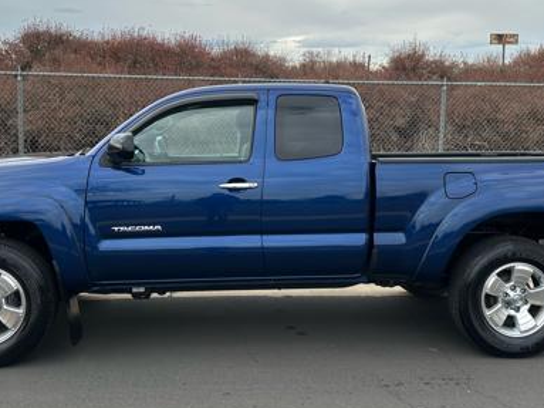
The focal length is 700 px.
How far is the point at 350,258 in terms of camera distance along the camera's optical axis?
4759 mm

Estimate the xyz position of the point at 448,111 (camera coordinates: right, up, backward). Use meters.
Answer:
(3.37, 1.77, -13.29)

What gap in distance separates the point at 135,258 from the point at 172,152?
0.75 metres

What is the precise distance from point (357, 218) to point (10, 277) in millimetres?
2312

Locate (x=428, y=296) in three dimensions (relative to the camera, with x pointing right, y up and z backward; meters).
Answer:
(1.38, -0.81, -6.23)

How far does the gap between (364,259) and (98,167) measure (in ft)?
6.19

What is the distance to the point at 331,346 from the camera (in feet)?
16.8

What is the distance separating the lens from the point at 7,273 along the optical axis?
4586 millimetres

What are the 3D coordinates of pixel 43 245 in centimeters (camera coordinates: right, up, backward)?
(-159, -28, -488)

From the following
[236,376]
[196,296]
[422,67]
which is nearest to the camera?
[236,376]

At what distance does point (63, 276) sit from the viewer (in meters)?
4.65

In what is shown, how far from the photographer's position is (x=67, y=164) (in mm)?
4629

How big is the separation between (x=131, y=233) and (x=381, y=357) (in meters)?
1.90

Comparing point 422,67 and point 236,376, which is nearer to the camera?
point 236,376

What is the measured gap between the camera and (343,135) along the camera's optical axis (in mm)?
4831

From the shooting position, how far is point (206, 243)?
464 cm

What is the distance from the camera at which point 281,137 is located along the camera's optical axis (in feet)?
15.7

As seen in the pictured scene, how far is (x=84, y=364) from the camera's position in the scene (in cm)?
472

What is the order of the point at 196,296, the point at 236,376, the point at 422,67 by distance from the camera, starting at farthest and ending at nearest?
the point at 422,67
the point at 196,296
the point at 236,376

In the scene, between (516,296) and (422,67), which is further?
(422,67)

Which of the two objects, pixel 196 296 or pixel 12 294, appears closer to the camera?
pixel 12 294

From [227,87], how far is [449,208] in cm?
175

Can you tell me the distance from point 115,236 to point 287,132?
1.35 m
